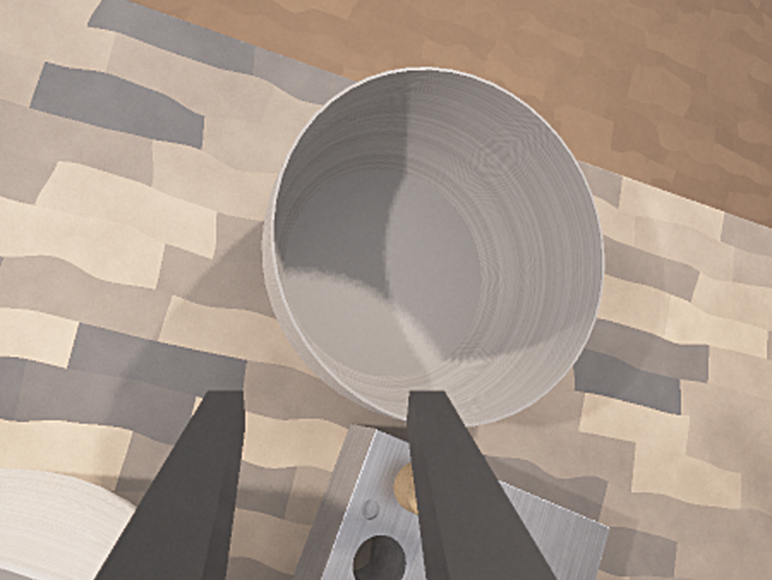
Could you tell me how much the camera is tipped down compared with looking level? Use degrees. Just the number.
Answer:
67
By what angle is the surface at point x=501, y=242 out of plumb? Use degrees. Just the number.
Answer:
28
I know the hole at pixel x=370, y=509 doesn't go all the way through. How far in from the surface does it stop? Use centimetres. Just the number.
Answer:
0.4
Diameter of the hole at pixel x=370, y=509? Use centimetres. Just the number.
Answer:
1.1
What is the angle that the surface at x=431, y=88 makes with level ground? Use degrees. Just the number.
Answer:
87
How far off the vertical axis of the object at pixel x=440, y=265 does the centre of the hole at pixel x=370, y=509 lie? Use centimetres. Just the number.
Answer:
14.9
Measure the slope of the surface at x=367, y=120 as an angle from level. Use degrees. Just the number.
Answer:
74
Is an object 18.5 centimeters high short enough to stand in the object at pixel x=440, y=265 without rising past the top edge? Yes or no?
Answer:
no
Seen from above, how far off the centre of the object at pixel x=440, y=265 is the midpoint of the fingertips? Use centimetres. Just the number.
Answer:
14.7
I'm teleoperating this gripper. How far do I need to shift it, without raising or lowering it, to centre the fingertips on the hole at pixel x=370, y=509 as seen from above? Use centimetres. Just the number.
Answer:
11.4
